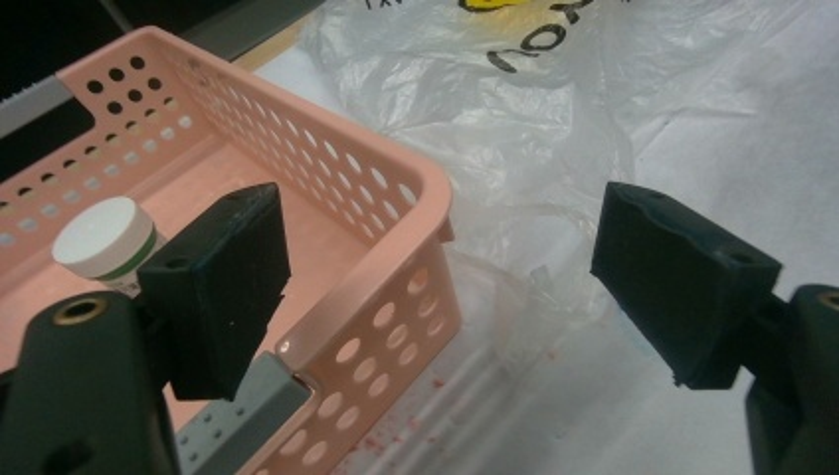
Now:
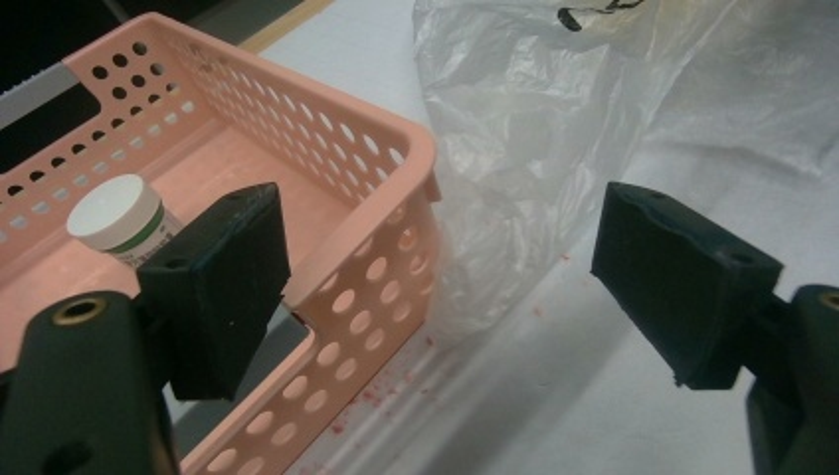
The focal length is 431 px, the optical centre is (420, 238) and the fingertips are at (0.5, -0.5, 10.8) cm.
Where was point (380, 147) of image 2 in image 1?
[389, 181]
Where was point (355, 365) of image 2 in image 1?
[357, 413]
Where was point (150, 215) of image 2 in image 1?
[142, 241]
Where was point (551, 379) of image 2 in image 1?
[566, 430]
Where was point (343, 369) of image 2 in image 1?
[344, 418]
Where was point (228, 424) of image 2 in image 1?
out of view
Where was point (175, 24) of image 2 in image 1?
[173, 39]
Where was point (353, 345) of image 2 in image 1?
[356, 393]
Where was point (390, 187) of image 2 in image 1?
[402, 233]
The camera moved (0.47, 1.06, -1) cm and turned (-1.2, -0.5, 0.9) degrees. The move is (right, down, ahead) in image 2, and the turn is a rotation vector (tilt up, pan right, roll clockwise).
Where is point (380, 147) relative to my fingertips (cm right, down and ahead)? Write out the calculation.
Match in image 1: (389, 181)
Lens distortion: small
With the camera's turn undone = (389, 181) rotated by (1.2, 0.5, -0.9) degrees = (392, 172)
Parallax in y = 172 − 147 = 25 px
Pixels from centre = 172 − 238 = -66 px
Depth = (focal length × move down − pixels from centre × move ahead) ÷ parallax = (431 × 1.06 − (-66) × (-1)) ÷ 25 = (456.86 − 66) ÷ 25 = 390.86 ÷ 25 = 15.6 cm
Right of the camera = (x − centre x) × depth ÷ focal length = (380 − 420) × 15.6 ÷ 431 = -1.4 cm
Down from the camera = (y − centre y) × depth ÷ focal length = (147 − 238) × 15.6 ÷ 431 = -3.3 cm
Offset = (right, down, depth) − fingertips = (-1.4, -3.3, 15.6) − (0.5, -0.5, 10.8) = (-1.9, -2.8, 4.8) cm
Is that point where the fingertips would close? no
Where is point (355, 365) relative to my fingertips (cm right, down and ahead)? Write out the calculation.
Match in image 1: (357, 413)
Lens distortion: small
With the camera's turn undone = (357, 413) rotated by (1.2, 0.5, -0.9) degrees = (364, 403)
Parallax in y = 403 − 365 = 38 px
Pixels from centre = 403 − 238 = 165 px
Depth = (focal length × move down − pixels from centre × move ahead) ÷ parallax = (431 × 1.06 − 165 × (-1)) ÷ 38 = (456.86 − (-165)) ÷ 38 = 621.86 ÷ 38 = 16.4 cm
Right of the camera = (x − centre x) × depth ÷ focal length = (355 − 420) × 16.4 ÷ 431 = -2.5 cm
Down from the camera = (y − centre y) × depth ÷ focal length = (365 − 238) × 16.4 ÷ 431 = 4.8 cm
Offset = (right, down, depth) − fingertips = (-2.5, 4.8, 16.4) − (0.5, -0.5, 10.8) = (-3.0, 5.3, 5.6) cm
Is that point where the fingertips would close? no
